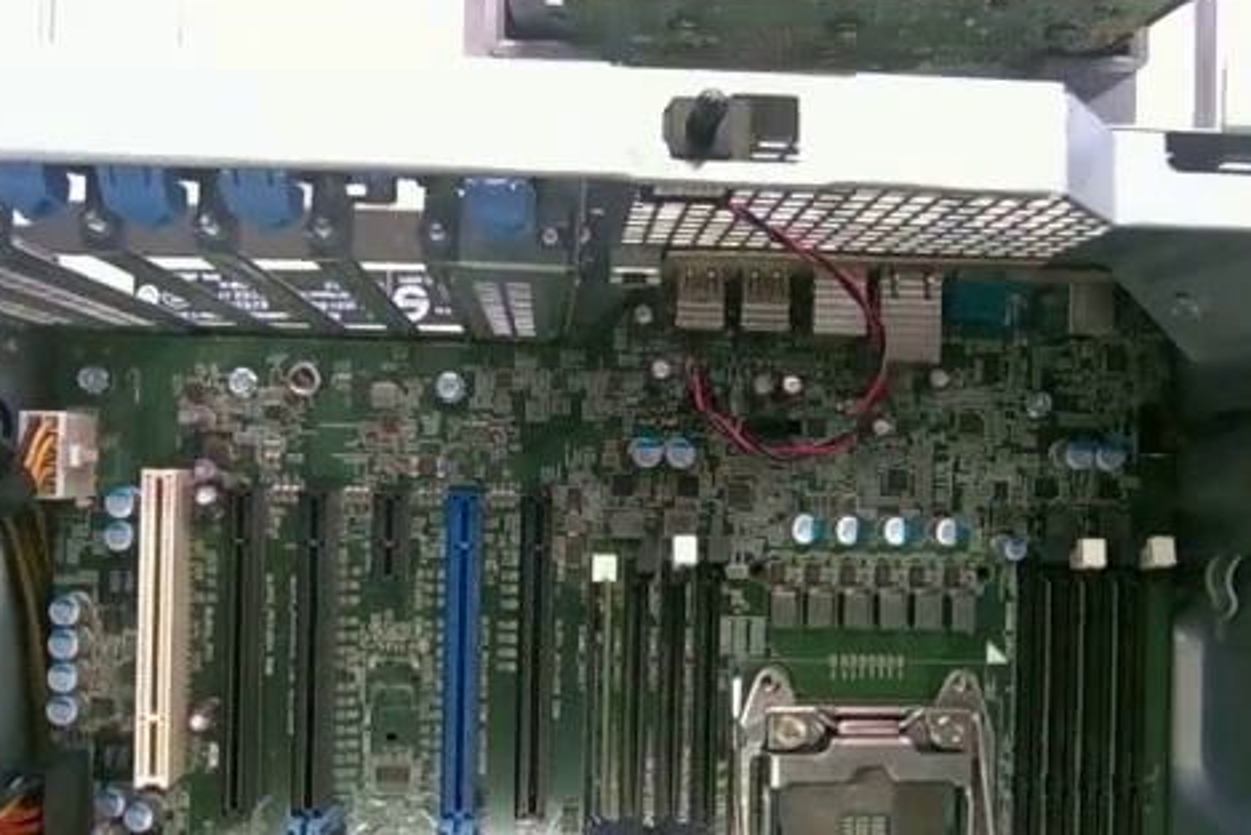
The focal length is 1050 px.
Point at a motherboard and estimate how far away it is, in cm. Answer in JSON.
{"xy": [414, 612], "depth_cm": 29.9}
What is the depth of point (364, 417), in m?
0.299
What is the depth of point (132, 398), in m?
0.296
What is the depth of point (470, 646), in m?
0.292
